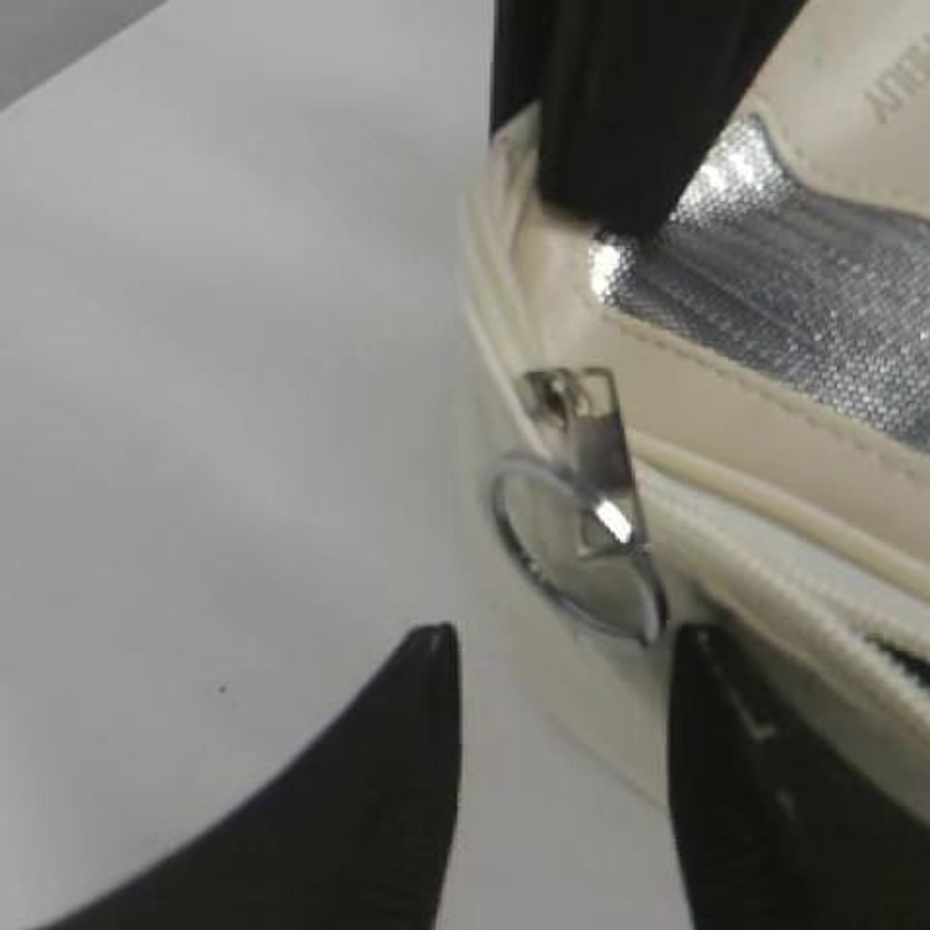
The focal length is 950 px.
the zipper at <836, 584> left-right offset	right 0.031 metres
